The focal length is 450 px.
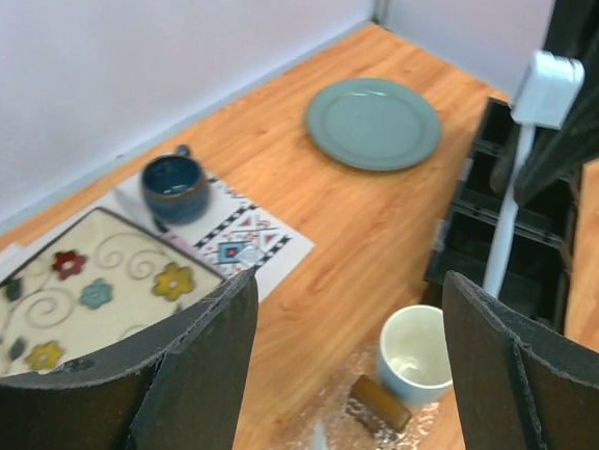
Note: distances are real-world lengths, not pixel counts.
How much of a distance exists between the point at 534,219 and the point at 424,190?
16.5 cm

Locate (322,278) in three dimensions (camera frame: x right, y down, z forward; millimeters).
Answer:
(30, 67, 574)

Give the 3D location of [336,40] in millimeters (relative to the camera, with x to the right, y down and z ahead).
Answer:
(77, -375, 908)

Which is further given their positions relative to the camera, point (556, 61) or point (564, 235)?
point (564, 235)

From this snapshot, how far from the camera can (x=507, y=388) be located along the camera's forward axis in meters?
0.082

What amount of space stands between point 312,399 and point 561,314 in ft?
0.987

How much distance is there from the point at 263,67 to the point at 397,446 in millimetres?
660

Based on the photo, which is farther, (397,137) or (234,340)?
(397,137)

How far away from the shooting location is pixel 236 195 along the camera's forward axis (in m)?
0.652

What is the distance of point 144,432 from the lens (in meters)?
0.070

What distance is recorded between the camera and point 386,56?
2.846 ft

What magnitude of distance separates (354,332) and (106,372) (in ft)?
1.574

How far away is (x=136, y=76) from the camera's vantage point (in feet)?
2.159

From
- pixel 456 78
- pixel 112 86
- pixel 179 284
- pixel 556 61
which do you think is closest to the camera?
pixel 556 61

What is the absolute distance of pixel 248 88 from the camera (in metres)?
0.810

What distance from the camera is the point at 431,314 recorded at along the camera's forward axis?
1.415ft

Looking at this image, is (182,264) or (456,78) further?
(456,78)

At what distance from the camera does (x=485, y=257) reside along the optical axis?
57.1 cm

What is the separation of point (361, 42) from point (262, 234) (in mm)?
505

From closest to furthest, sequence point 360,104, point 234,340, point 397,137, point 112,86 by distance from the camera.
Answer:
point 234,340 < point 112,86 < point 397,137 < point 360,104

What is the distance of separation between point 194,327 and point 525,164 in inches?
6.78

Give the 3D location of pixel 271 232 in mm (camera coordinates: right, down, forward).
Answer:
(-36, 10, 615)

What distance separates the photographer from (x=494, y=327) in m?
0.091
